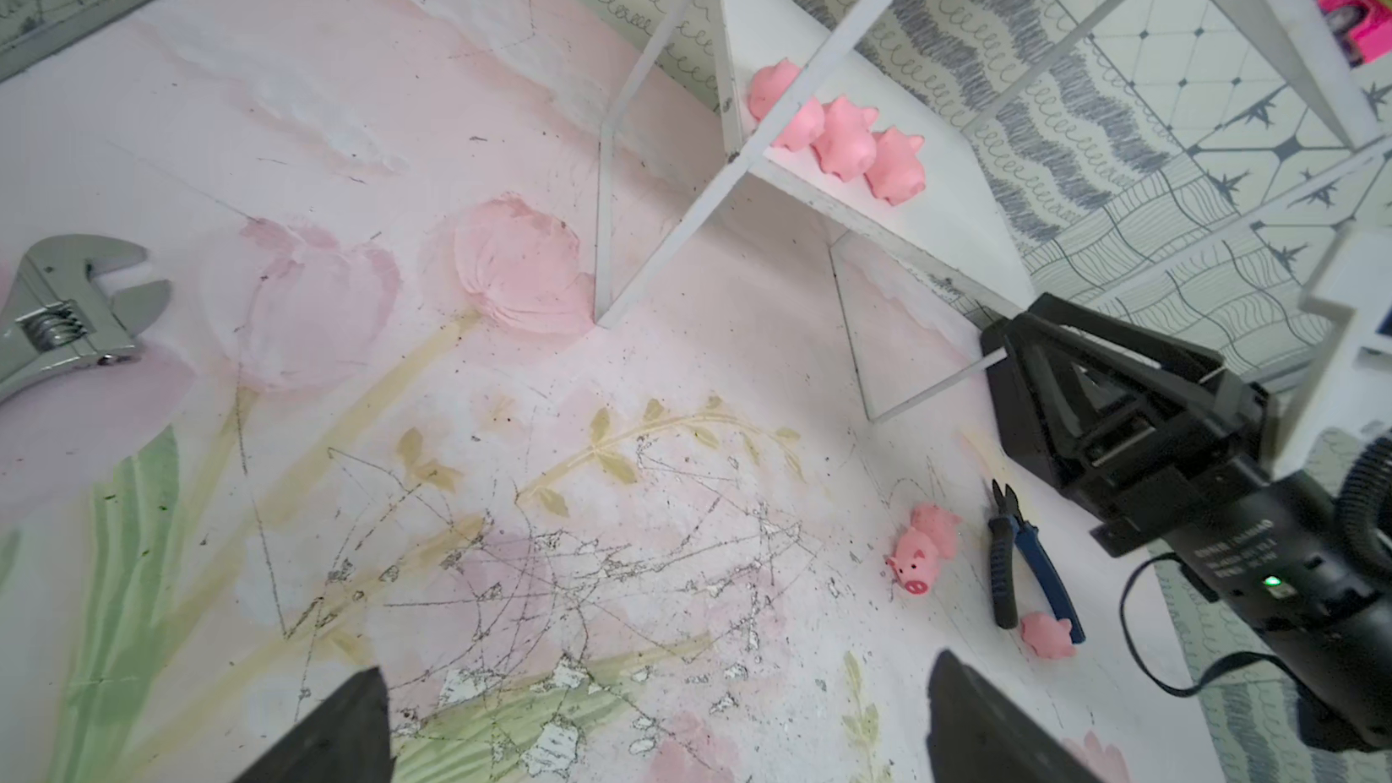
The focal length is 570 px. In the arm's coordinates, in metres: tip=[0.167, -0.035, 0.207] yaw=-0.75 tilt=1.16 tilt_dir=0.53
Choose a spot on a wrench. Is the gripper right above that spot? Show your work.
Wrench: at (40, 327)
Spot straight below the gripper: (395, 760)
Gap right in the image ≈ -0.171 m
Gap up in the image ≈ 0.133 m
Image right, in the arm's axes = (cos(yaw), sin(yaw)) = (cos(-0.75), sin(-0.75)) = (0.732, -0.682)
Image up, in the arm's axes = (-sin(yaw), cos(yaw)) = (0.682, 0.732)
Move = gap right · image right + gap up · image up = -0.171 · (0.732, -0.682) + 0.133 · (0.682, 0.732) = (-0.034, 0.214) m
Target = tip + move = (0.167, -0.035) + (-0.034, 0.214) = (0.133, 0.179) m
Length of the move = √((-0.034)² + 0.214²) = 0.217 m
Lined up (within 0.02 m)? 0.217 ≥ 0.02, so no
